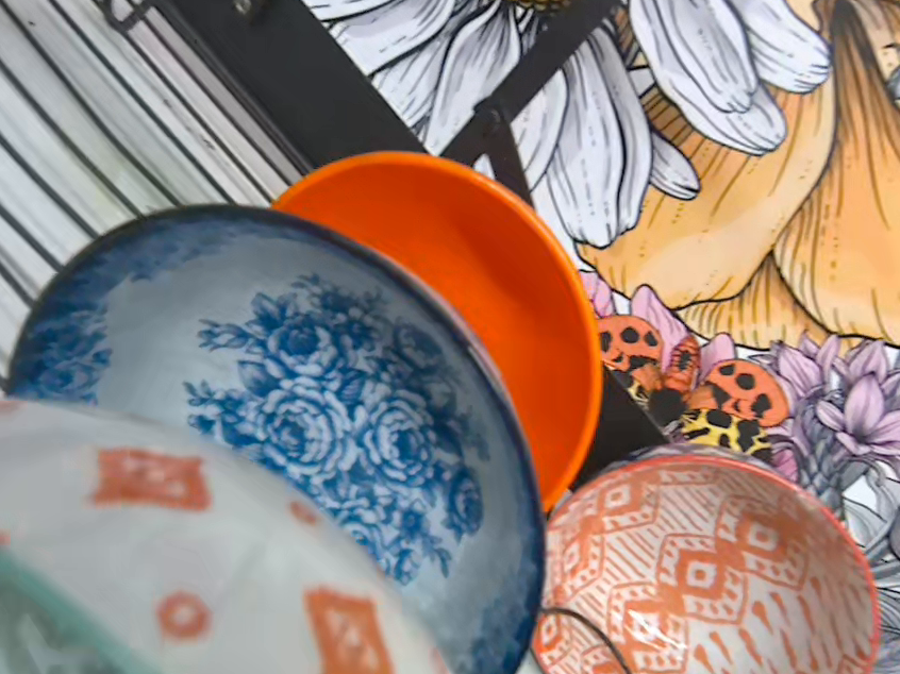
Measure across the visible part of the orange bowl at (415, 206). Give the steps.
Actual size: about 9.3 cm
Opposite edges: (355, 156), (596, 420)
Size in the image = sqrt((596 - 355)^2 + (420 - 156)^2) = 357 px
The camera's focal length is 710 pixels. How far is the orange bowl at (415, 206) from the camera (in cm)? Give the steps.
Depth = focal length * actual size / size in the image = 710 * 9.3 / 357 = 18.5 cm
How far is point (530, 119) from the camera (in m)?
0.422
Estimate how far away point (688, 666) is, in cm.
26.8
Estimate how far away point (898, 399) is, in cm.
42.6
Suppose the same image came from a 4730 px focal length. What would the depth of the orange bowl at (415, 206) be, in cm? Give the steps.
Depth = focal length * actual size / size in the image = 4730 * 9.3 / 357 = 123.2 cm
